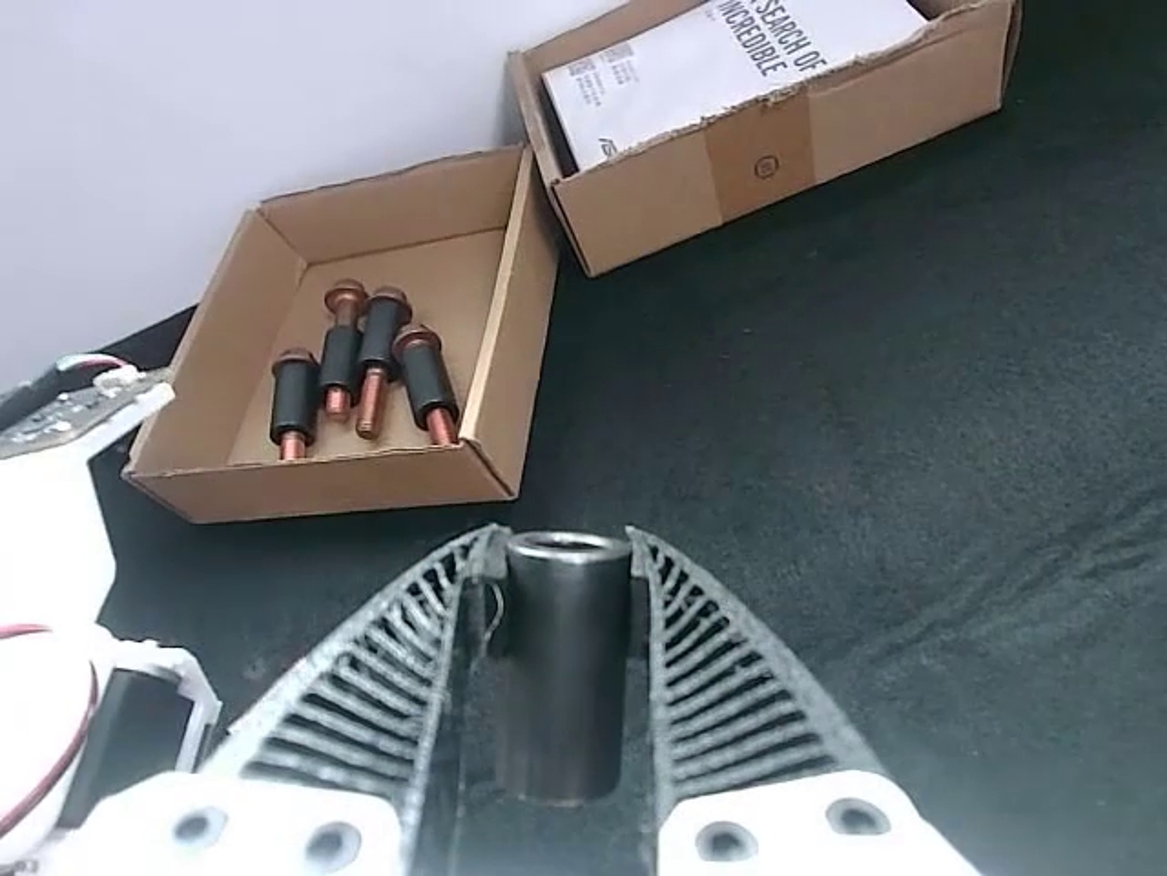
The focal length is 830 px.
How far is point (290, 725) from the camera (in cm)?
9.0
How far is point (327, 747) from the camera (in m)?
0.088
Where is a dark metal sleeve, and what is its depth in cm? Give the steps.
Location: (568, 692)
Opposite edges: (503, 663), (625, 672)
Apparent span = sqrt((625 - 503)**2 + (672 - 663)**2) = 122 px
Actual span ~ 1.9 cm
Distance from the camera = focal length * actual span / apparent span = 830 * 1.9 / 122 = 12.9 cm
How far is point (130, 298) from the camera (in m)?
0.448
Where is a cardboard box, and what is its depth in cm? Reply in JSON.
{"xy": [518, 276], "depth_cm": 32.6}
